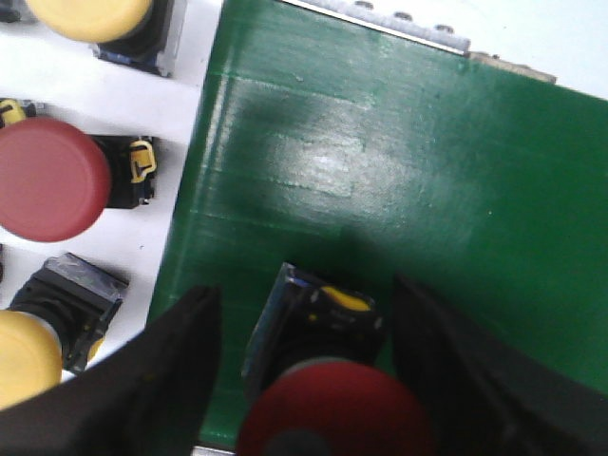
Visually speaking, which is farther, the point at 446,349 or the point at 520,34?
the point at 520,34

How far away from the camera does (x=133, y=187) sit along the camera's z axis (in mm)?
185

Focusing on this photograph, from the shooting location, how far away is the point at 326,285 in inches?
4.68

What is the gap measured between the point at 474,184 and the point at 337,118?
2.02 inches

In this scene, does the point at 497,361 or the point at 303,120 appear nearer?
the point at 497,361

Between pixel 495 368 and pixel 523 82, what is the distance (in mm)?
107

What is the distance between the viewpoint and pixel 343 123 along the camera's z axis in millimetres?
151

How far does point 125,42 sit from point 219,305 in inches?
4.40

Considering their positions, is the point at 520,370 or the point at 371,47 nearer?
the point at 520,370

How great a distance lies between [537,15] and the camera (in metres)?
0.220

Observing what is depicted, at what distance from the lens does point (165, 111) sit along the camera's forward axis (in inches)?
8.41

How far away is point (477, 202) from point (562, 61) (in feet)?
0.376

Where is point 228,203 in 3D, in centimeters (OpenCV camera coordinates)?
(-2.5, -0.1, 15.2)

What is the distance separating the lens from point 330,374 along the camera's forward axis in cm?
9.2

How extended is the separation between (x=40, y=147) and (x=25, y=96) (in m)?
0.088

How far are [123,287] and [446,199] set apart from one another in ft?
0.508

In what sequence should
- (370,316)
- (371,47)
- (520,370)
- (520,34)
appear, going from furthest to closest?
1. (520,34)
2. (371,47)
3. (370,316)
4. (520,370)

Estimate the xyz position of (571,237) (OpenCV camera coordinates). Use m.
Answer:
(0.092, 0.011, 0.162)

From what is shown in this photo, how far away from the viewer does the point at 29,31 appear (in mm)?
205

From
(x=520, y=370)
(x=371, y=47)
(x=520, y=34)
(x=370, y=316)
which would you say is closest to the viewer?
(x=520, y=370)

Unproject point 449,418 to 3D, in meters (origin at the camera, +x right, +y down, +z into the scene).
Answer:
(0.028, 0.041, 0.090)

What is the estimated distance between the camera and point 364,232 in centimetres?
15.7

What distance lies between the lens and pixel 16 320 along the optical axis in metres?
0.150
